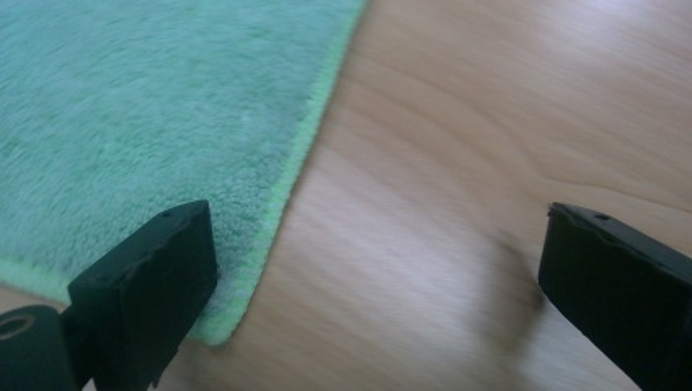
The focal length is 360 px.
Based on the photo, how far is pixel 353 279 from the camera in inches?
3.93

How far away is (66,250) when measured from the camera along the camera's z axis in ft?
0.292

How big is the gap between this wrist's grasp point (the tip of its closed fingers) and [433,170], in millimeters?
24

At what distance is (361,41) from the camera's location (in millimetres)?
134

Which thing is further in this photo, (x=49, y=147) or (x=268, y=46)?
(x=268, y=46)

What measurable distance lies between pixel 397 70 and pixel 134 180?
9.3 centimetres

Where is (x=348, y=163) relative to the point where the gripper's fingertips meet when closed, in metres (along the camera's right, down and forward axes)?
(-0.008, -0.017, 0.001)

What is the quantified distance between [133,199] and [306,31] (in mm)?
86

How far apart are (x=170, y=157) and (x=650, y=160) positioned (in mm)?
152

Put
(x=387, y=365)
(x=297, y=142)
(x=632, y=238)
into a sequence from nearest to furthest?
1. (x=632, y=238)
2. (x=387, y=365)
3. (x=297, y=142)

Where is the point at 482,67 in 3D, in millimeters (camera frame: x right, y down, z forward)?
(51, -47, 131)

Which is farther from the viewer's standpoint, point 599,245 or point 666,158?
point 666,158

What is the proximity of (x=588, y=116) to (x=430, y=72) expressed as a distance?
57 millimetres

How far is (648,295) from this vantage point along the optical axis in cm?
6.0

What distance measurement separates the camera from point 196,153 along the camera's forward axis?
10.0 cm

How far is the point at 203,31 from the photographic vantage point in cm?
12.0

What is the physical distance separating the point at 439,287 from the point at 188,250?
66mm

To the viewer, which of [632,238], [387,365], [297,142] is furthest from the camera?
[297,142]

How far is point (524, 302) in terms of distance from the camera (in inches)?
3.88

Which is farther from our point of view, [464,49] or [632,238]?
[464,49]

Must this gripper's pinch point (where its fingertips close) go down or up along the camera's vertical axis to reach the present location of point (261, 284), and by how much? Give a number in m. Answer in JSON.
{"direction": "down", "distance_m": 0.018}

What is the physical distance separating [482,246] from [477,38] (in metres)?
0.083

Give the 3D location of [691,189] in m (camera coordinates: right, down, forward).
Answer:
(0.111, -0.002, 0.113)

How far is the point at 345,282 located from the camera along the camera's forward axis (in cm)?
9.9

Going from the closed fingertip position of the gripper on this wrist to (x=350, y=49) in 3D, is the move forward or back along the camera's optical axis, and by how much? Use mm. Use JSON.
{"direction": "forward", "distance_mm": 20}

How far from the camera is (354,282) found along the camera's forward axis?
99 millimetres

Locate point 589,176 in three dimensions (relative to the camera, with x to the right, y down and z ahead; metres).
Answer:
(0.079, -0.006, 0.114)
